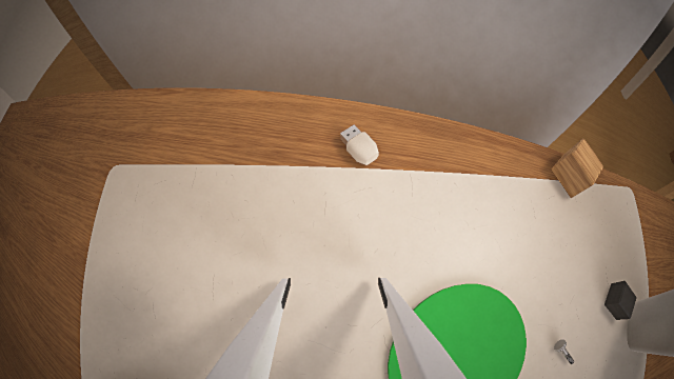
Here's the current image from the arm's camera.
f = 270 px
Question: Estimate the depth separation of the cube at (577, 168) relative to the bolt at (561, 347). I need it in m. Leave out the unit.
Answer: 0.032

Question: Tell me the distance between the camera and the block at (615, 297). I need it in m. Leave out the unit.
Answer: 0.114

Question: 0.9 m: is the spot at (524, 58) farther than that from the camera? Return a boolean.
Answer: false

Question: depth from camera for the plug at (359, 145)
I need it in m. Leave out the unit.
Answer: 0.165

